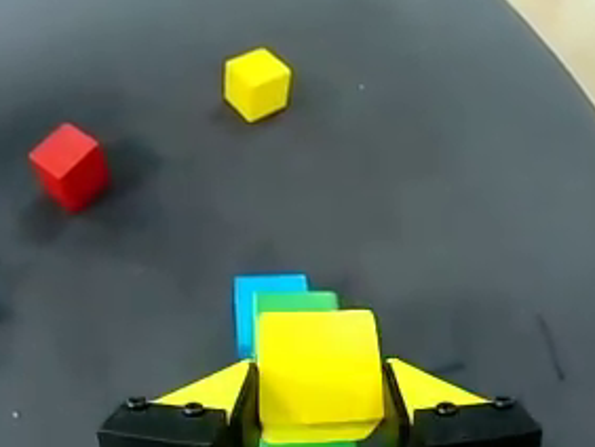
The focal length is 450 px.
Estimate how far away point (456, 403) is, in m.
0.084
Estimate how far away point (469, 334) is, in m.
0.211
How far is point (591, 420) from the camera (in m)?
0.189
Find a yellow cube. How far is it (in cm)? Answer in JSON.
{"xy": [254, 76], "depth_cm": 25.8}
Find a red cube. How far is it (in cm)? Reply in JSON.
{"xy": [72, 165], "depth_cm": 19.7}
